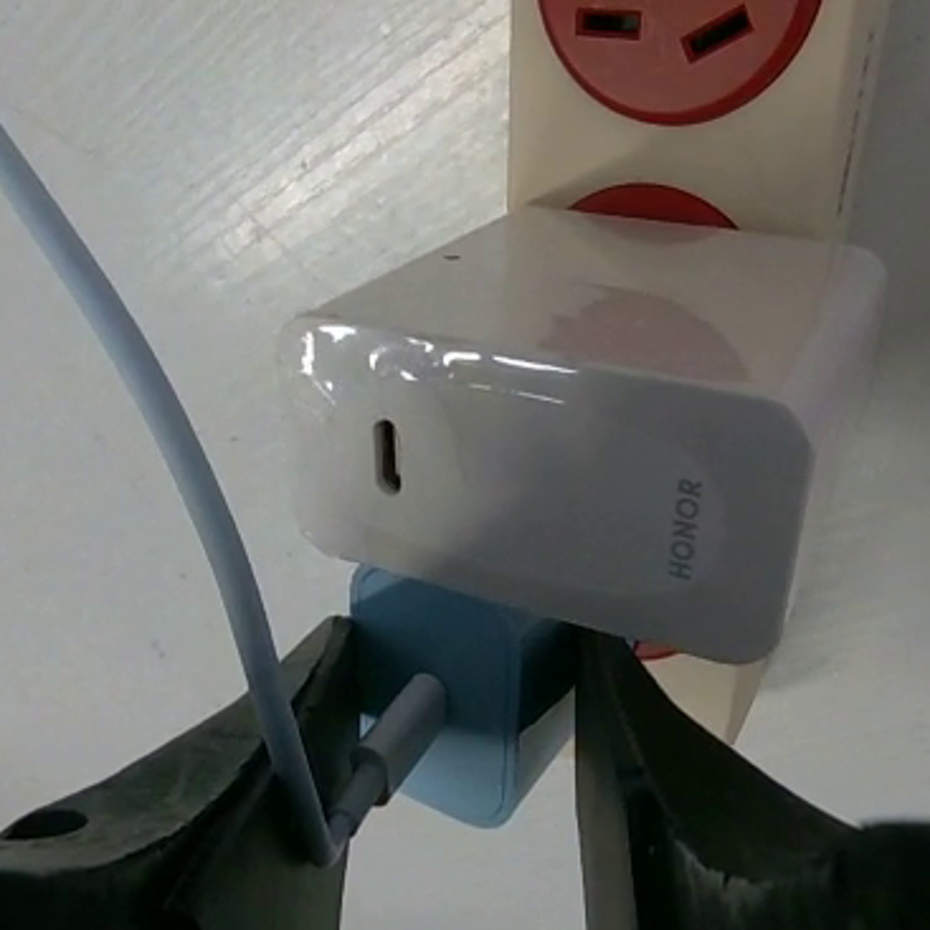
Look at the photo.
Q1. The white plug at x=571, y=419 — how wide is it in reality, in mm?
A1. 57

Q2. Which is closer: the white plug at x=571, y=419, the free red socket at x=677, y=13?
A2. white plug

